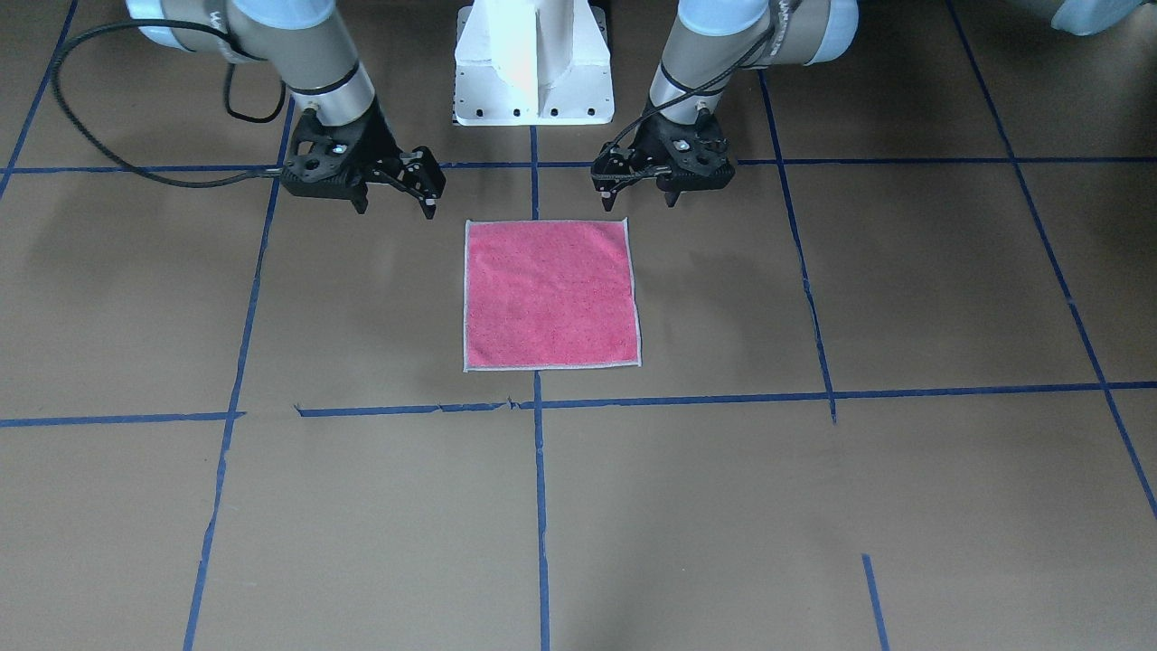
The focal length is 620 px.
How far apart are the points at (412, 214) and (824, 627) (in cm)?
78.6
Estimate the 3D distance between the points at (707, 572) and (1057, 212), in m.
0.825
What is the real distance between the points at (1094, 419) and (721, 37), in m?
0.750
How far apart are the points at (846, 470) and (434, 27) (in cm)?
99.5
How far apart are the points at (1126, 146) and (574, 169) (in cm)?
95.0
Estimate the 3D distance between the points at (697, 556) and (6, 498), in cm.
84.1
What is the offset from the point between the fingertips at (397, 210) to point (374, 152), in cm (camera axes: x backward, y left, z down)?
12.6, -1.3, -3.8
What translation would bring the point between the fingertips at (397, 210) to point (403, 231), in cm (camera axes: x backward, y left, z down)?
-13.8, 3.1, 0.6
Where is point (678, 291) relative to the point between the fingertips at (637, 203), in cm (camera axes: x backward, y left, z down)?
-6.7, -6.6, 11.5
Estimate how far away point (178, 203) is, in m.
0.937
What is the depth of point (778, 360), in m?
0.878
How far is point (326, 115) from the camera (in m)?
0.610
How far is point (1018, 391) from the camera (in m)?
0.876
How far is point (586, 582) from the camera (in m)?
0.749
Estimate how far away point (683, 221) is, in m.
0.966
